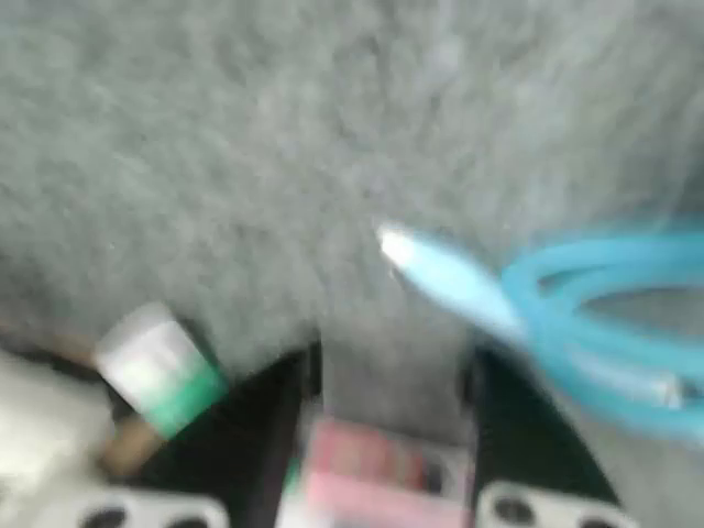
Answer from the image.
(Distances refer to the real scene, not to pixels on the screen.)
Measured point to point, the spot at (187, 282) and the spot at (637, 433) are 4 in apart.
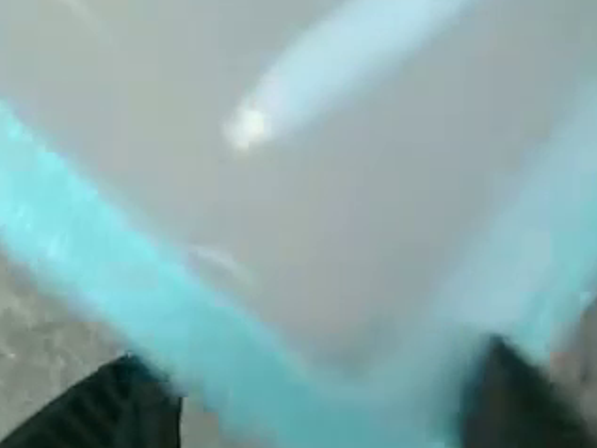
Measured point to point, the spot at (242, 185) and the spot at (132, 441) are 3 in apart.
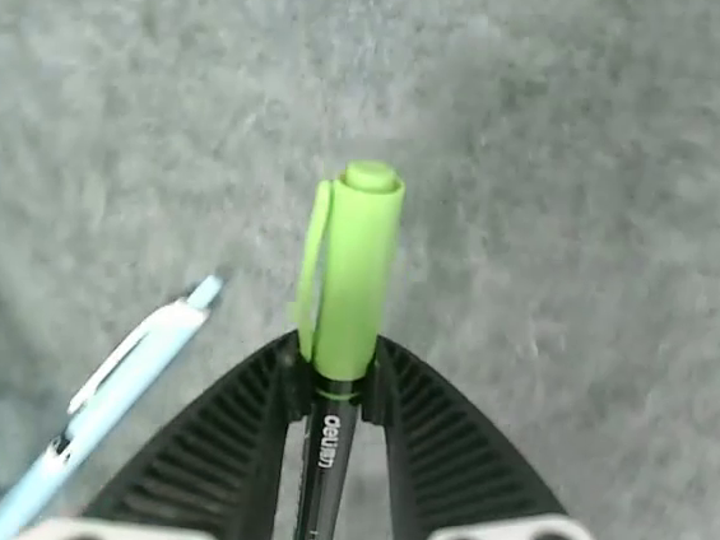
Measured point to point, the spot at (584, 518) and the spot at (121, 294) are 7 in apart.
